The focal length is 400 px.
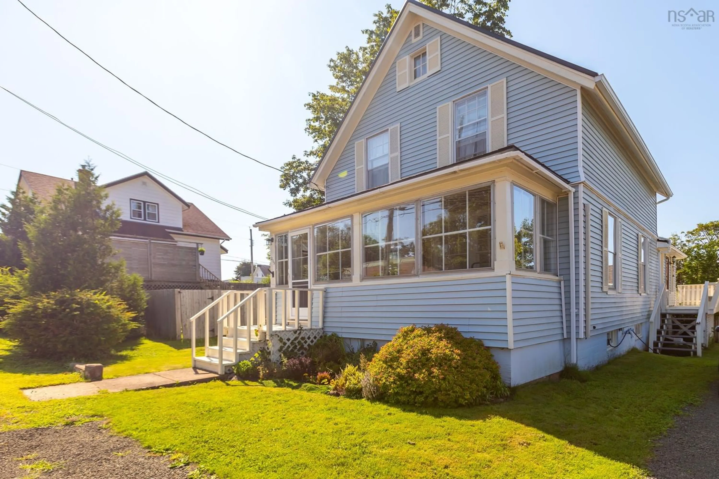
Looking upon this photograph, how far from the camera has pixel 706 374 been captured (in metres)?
8.14

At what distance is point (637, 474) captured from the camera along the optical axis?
3.59 m

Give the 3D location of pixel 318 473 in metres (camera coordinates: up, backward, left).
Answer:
(-2.10, -3.56, 0.36)

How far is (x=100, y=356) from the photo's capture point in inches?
385

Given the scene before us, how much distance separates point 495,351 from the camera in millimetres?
6406

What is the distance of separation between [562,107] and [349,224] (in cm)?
505

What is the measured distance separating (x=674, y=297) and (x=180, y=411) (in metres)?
19.2

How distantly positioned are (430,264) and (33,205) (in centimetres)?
1245

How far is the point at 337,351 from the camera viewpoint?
845 centimetres

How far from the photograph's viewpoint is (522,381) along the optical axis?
645 centimetres

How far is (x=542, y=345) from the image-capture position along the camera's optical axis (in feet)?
23.3

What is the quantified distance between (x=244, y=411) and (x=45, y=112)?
1437 centimetres

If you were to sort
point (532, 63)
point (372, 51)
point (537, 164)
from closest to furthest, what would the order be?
point (537, 164) → point (532, 63) → point (372, 51)

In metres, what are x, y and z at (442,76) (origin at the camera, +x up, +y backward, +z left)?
(4.20, -10.23, -2.14)

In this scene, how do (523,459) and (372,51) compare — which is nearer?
(523,459)

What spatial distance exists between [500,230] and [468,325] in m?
1.66

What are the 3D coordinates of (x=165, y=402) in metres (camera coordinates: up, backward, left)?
(-2.41, -5.90, 2.87)

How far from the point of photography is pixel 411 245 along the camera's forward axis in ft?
25.4

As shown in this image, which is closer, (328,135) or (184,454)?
(184,454)

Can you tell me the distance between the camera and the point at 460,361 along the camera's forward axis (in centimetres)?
570

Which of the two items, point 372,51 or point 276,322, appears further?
point 372,51

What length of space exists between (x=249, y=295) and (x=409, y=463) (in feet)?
18.1

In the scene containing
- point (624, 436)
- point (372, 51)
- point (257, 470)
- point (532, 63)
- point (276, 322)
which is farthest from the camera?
point (372, 51)
